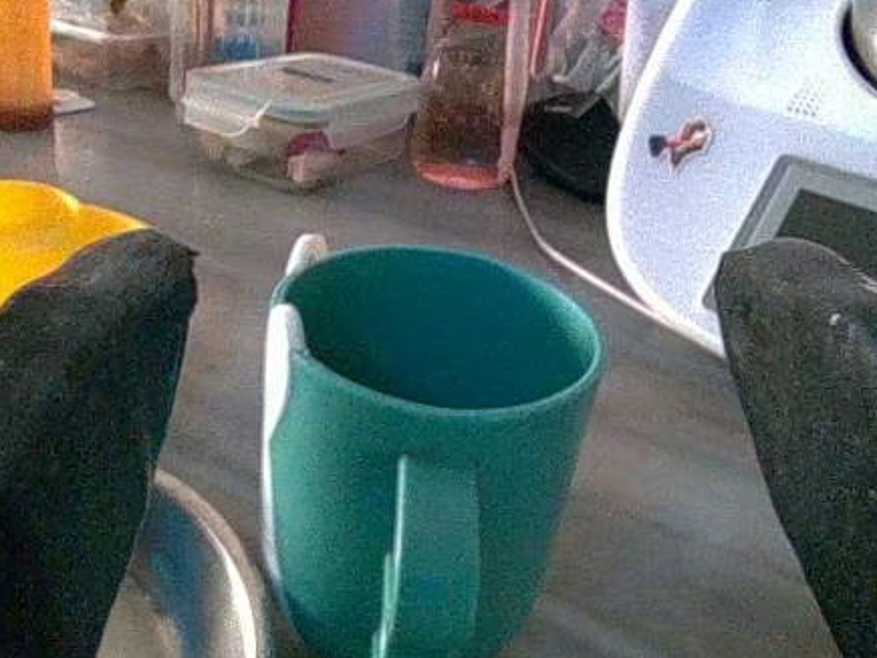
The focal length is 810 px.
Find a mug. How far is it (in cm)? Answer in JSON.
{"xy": [430, 436], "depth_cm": 16.2}
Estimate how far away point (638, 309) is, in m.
0.414
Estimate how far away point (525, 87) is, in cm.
55.2
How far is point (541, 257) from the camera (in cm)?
46.5
